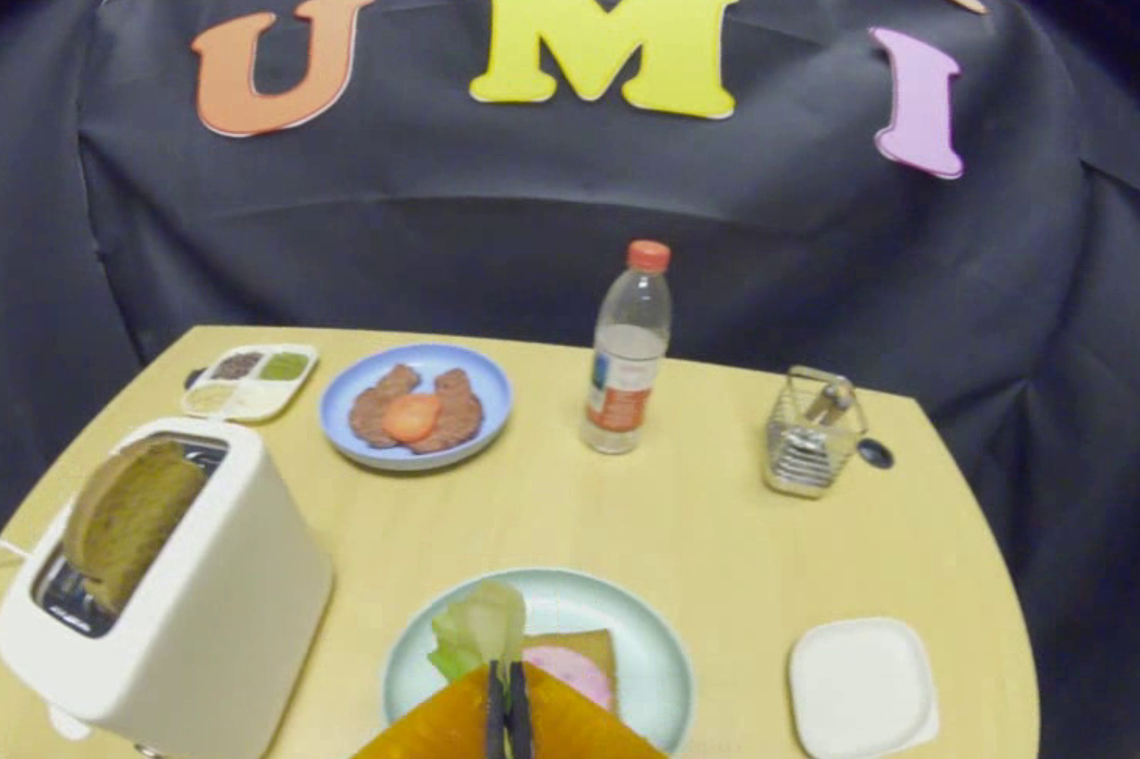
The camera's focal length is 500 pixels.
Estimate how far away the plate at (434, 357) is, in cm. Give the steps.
True span ≈ 20.5 cm
Opposite edges: (322, 423), (511, 392)
Span in pixels = √((511 - 322)² + (423 - 392)²) = 192 px
Distance = focal length · true span / span in pixels = 500 · 20.5 / 192 = 53.4 cm
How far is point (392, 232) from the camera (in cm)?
68.1
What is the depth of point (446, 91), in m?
0.512
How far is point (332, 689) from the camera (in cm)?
30.3
